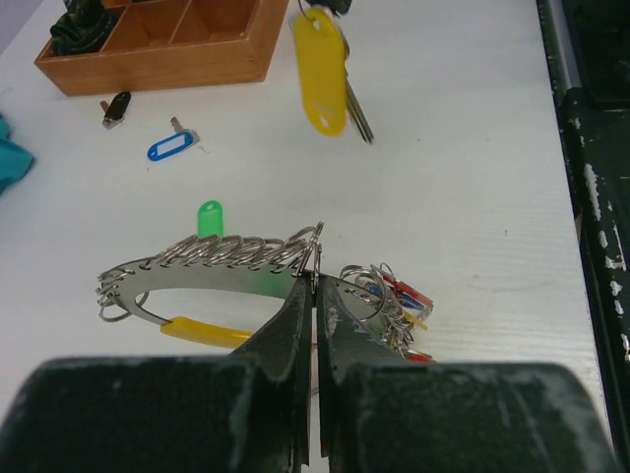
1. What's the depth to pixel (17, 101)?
48.0 cm
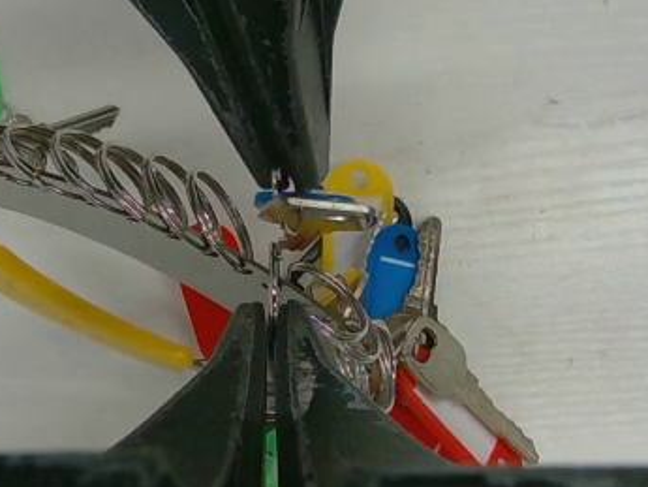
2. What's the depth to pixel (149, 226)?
14.0 cm
